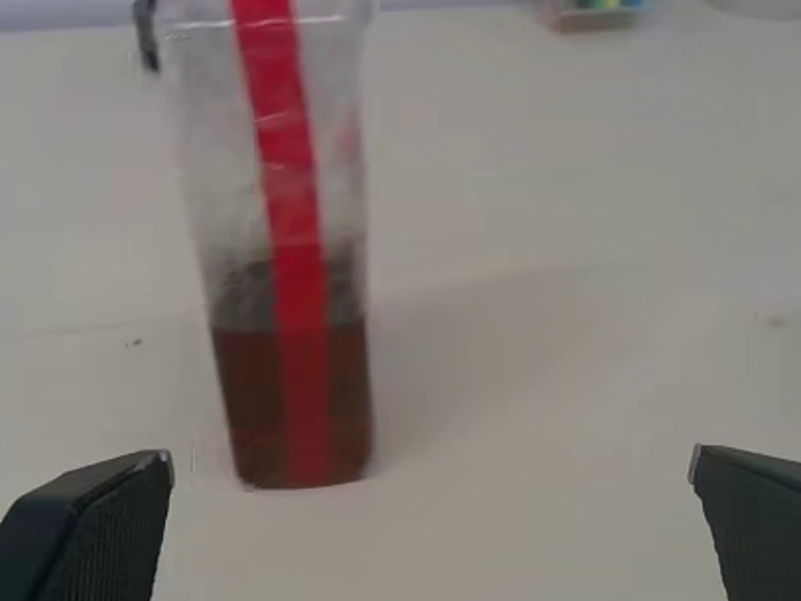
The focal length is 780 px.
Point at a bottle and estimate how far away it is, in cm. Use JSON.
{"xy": [264, 4], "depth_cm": 15.0}
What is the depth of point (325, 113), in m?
0.163
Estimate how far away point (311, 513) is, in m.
0.230
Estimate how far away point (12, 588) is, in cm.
6.4
